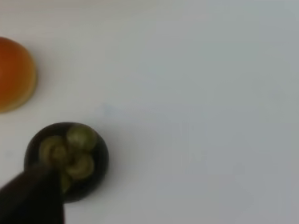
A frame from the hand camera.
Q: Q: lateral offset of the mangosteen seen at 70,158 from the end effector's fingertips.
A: 4 in to the left
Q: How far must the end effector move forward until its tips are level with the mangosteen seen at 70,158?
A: 8 in
